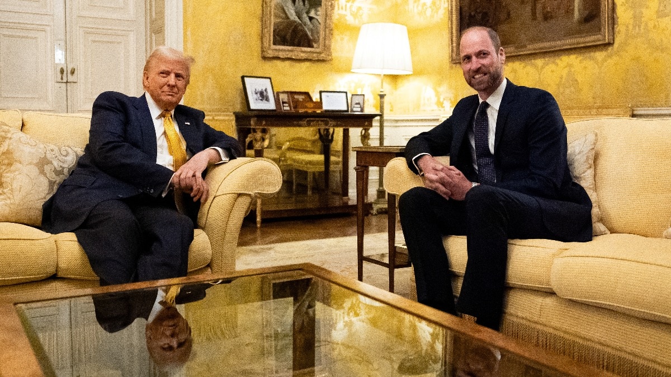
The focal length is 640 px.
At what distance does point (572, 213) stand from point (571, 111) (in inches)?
100

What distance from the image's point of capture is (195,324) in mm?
1559

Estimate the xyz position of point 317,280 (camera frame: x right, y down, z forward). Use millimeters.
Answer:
(-52, 274, 1897)

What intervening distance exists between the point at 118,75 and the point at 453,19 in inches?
117

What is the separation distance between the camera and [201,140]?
112 inches

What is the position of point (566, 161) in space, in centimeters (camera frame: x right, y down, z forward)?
(87, -10, 242)

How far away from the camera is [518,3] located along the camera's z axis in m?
4.89

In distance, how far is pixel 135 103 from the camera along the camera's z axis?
2.75 meters

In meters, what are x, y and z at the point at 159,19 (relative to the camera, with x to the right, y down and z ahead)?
(-1.48, -1.43, 5.38)

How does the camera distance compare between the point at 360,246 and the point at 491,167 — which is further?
the point at 360,246

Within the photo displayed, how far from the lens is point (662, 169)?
240 centimetres

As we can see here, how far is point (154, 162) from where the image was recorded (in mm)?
2654

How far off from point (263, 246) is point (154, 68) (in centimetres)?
193

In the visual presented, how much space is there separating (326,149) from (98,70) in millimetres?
2106

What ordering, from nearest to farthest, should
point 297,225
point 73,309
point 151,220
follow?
1. point 73,309
2. point 151,220
3. point 297,225

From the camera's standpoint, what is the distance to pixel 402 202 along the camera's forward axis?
251 cm

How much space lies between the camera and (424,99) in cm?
614

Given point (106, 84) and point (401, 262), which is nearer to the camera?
point (401, 262)

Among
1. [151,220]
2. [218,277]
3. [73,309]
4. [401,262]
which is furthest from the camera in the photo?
[401,262]

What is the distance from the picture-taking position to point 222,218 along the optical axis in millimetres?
2529

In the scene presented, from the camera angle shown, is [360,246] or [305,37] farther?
[305,37]

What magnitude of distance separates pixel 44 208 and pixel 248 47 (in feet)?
11.2

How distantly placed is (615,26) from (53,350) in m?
4.08
